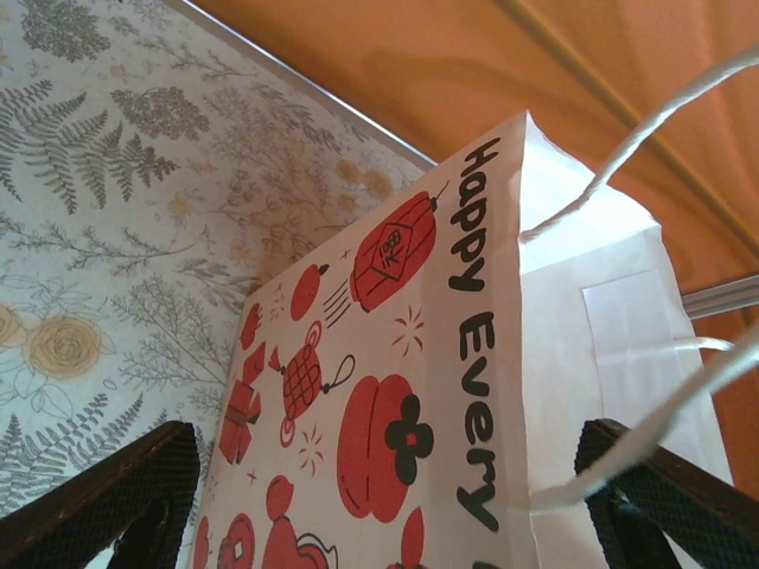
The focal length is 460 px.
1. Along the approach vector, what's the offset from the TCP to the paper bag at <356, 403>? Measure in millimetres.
81 millimetres
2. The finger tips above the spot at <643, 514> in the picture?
Yes
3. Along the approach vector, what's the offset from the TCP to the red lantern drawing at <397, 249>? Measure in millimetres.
119 millimetres
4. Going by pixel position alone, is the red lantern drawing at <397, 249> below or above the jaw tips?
Above
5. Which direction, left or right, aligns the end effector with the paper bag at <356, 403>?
Left
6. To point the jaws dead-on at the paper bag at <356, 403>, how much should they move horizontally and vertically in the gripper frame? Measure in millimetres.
13 millimetres left, 60 millimetres down
